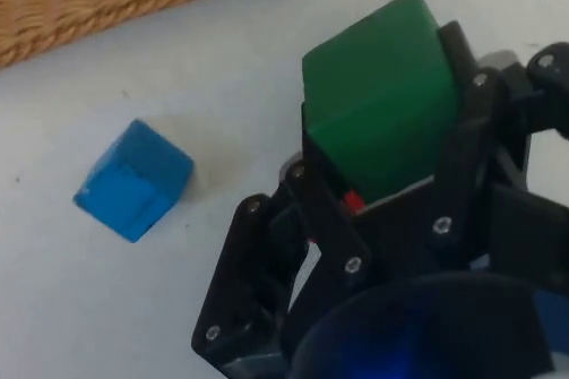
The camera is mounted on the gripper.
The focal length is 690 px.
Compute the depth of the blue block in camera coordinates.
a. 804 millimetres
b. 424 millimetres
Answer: b. 424 millimetres
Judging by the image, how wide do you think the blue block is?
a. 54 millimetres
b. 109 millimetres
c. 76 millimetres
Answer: a. 54 millimetres
